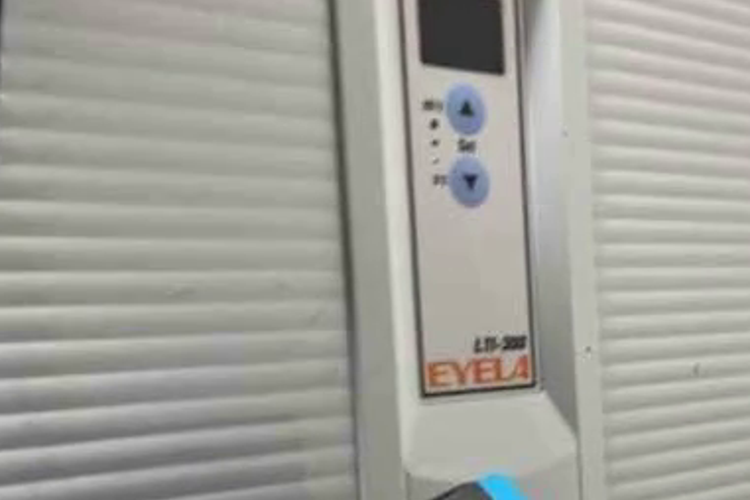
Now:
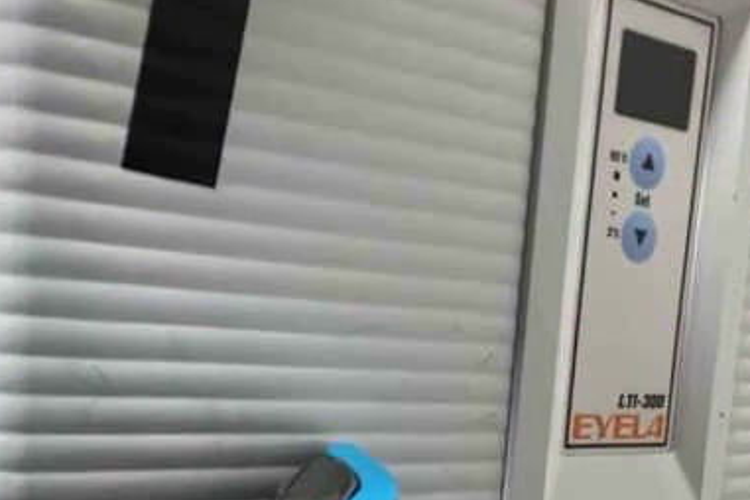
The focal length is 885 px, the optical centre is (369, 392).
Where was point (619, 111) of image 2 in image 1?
[426, 61]
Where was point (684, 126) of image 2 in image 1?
[500, 71]
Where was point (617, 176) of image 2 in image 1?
[434, 124]
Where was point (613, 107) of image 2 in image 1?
[418, 58]
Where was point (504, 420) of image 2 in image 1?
[347, 374]
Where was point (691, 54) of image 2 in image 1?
[496, 0]
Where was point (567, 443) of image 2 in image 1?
[424, 393]
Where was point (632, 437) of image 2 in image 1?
[496, 381]
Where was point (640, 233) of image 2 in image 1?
[470, 178]
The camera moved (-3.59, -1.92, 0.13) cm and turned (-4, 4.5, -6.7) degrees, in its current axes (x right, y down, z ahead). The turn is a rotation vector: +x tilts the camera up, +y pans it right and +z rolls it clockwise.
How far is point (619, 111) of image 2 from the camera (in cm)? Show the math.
In image 1: (426, 61)
Lens distortion: small
Without the rotation = (426, 61) rotated by (4, -4.5, 6.7) degrees = (400, -5)
Parallax in x = 400 − 619 = -219 px
Pixels from centre = 400 − 369 = 31 px
Depth = (focal length × move right − pixels from centre × move ahead) ÷ parallax = (885 × (-3.59) − 31 × 0.13) ÷ (-219) = (-3177.15 − 4.03) ÷ (-219) = -3181.18 ÷ (-219) = 14.5 cm
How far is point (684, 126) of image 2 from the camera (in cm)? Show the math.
In image 1: (500, 71)
Lens distortion: small
Without the rotation = (500, 71) rotated by (4, -4.5, 6.7) degrees = (473, 17)
Parallax in x = 473 − 684 = -211 px
Pixels from centre = 473 − 369 = 104 px
Depth = (focal length × move right − pixels from centre × move ahead) ÷ parallax = (885 × (-3.59) − 104 × 0.13) ÷ (-211) = (-3177.15 − 13.52) ÷ (-211) = -3190.67 ÷ (-211) = 15.1 cm
